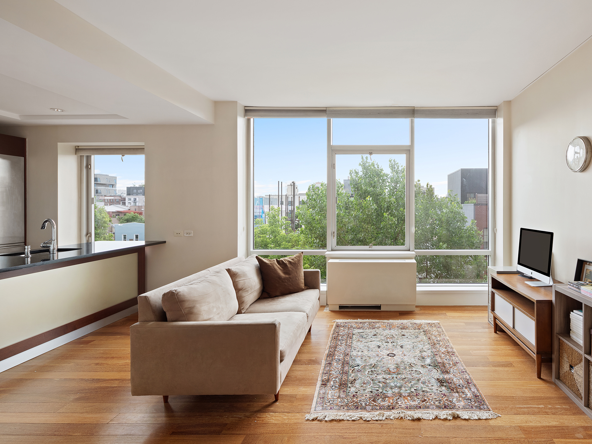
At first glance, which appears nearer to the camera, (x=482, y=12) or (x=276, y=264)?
(x=482, y=12)

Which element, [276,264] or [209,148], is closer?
[276,264]

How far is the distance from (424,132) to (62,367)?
475cm

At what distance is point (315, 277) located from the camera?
3962 mm

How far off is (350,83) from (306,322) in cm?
252

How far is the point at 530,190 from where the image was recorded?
3.85 metres

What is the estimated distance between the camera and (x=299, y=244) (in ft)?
16.4

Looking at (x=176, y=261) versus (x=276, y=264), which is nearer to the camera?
(x=276, y=264)

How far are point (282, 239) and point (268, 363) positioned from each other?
2905 mm

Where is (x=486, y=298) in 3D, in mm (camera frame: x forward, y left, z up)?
(4645, -2504, -1003)

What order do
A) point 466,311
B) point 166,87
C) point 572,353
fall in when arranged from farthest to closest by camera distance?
point 466,311
point 166,87
point 572,353

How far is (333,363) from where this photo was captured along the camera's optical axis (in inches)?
115

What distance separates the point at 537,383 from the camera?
8.38 feet

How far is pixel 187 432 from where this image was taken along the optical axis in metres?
2.05

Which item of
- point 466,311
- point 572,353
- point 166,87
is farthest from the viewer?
point 466,311

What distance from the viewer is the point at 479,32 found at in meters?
2.70

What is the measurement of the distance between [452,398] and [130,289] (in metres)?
3.77

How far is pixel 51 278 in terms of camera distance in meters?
3.36

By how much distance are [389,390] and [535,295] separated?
1.36 meters

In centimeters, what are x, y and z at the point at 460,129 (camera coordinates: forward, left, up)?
(481, -224, 125)

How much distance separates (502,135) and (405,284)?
225cm

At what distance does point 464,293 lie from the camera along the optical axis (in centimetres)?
467

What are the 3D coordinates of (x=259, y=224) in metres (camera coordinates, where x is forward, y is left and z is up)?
(5.04, 0.50, -0.03)
